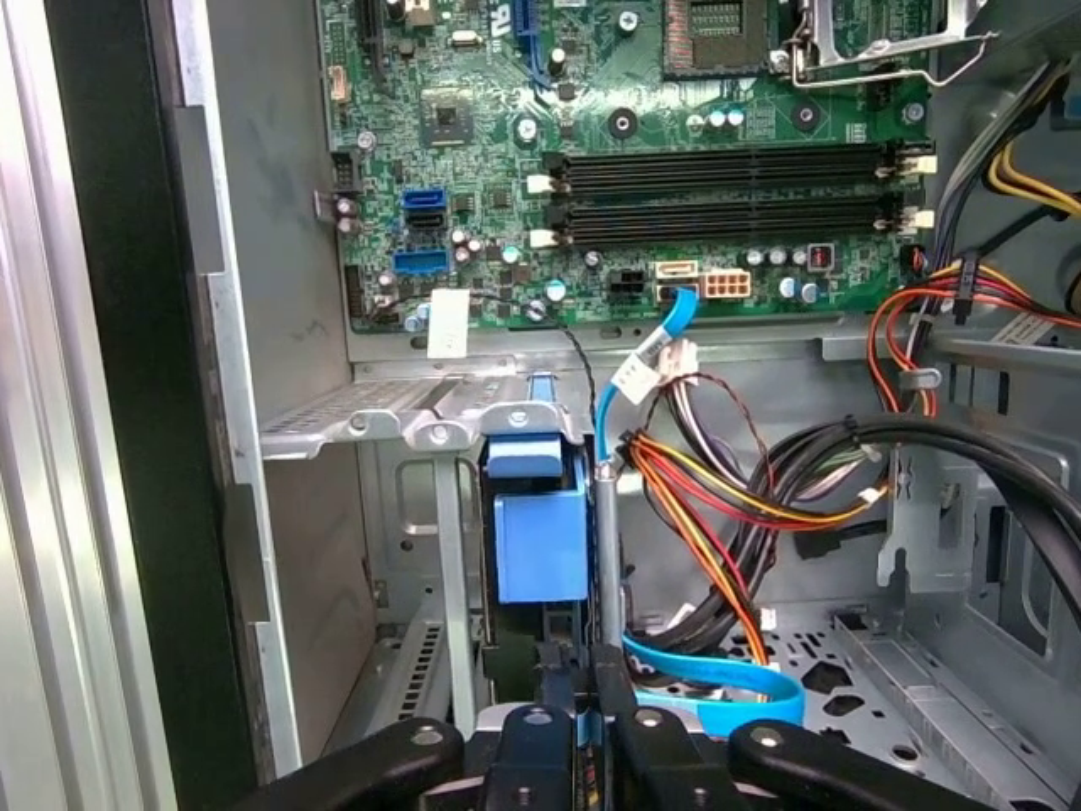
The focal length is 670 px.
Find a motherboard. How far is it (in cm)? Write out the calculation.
Position in the image: (568, 159)
Endpoints: (333, 165), (931, 165)
Size in pixels = 931 - 333 = 598 px
Actual size ≈ 23.6 cm
Depth = focal length × actual size / size in pixels = 670 × 23.6 / 598 = 26.4 cm
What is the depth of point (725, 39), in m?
0.265
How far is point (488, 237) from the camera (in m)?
0.279
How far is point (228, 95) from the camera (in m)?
0.194
